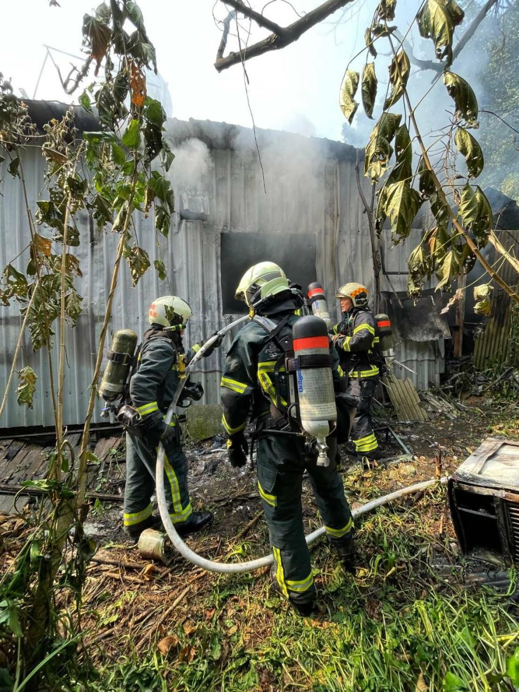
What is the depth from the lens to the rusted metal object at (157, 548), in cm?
265.4
